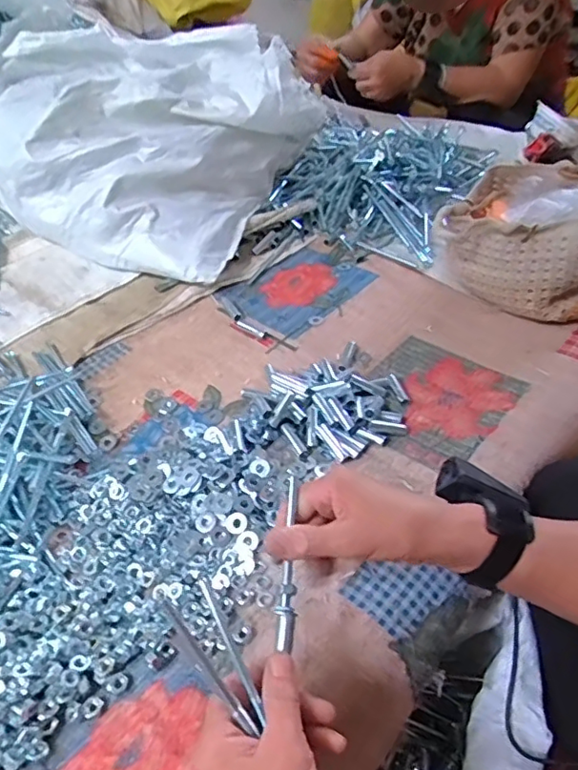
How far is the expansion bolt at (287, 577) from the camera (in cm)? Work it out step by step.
Endpoints: (288, 479), (285, 654)
Real span ≈ 12.1 cm
Span in pixels = √((288 - 285)² + (654 - 479)²) = 175 px
Focal length ≈ 570 px
Depth = focal length × real span / span in pixels = 570 × 12.1 / 175 = 39.4 cm
